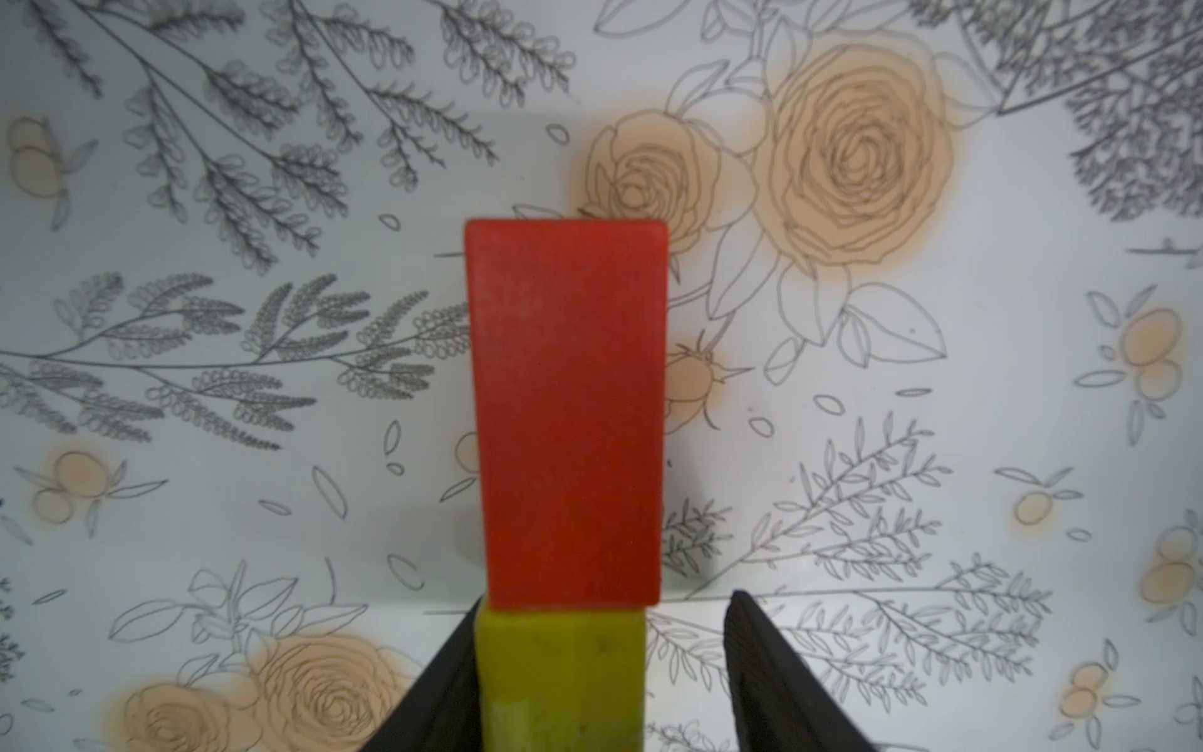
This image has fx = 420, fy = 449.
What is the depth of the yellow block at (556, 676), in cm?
7.1
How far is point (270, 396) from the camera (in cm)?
9.3
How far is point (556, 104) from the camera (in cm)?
8.2
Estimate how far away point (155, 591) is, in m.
0.10
